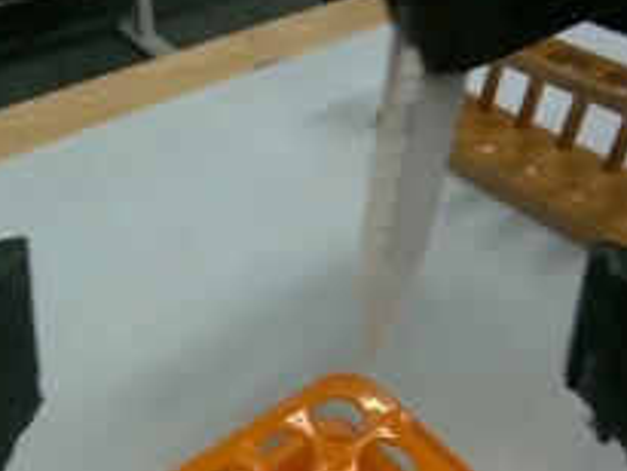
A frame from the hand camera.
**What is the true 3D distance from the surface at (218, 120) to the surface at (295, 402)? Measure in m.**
Approximately 0.272 m.

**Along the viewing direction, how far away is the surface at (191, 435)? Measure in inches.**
Estimated at 10.6 in.

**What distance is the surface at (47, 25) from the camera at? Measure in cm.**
199.6 cm or so.

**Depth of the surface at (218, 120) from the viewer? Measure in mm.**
Roughly 457 mm.

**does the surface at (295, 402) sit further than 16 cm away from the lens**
Yep.

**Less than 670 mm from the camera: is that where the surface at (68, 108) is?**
Yep.

